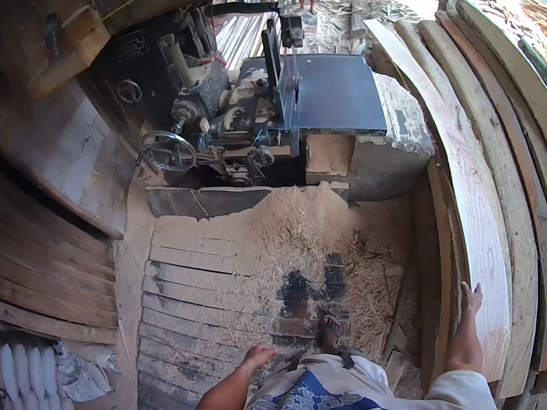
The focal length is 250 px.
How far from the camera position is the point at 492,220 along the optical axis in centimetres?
72.3

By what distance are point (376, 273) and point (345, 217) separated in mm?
419

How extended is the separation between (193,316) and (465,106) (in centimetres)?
224.9

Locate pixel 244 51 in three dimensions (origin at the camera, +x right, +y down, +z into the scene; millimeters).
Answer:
(-427, -2052, 2802)

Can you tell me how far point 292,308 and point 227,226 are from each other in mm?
711

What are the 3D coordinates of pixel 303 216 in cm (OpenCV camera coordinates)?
(18.4, 7.3, 148.6)

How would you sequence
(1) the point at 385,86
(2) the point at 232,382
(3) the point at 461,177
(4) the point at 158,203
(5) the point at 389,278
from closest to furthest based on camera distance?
(2) the point at 232,382 < (3) the point at 461,177 < (1) the point at 385,86 < (5) the point at 389,278 < (4) the point at 158,203

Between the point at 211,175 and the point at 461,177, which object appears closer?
the point at 461,177

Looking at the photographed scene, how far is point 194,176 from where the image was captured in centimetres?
178.7

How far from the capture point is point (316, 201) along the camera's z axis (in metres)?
1.43

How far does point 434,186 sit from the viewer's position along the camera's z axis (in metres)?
1.00

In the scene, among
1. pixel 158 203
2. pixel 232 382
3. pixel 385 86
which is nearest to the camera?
pixel 232 382

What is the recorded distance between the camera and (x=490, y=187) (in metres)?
0.84

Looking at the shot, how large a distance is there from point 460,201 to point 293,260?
3.440ft

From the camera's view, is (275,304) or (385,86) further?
(275,304)

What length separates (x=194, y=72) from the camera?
103.4 cm

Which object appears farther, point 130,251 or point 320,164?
point 130,251

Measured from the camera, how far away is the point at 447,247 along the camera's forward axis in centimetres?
82.9

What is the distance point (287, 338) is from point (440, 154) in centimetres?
134.5

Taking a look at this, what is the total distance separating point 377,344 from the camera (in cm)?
120.6

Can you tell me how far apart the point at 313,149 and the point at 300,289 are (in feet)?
2.79

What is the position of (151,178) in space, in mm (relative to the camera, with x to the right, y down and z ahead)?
(-829, -173, 1506)

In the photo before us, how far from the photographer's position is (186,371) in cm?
129.0
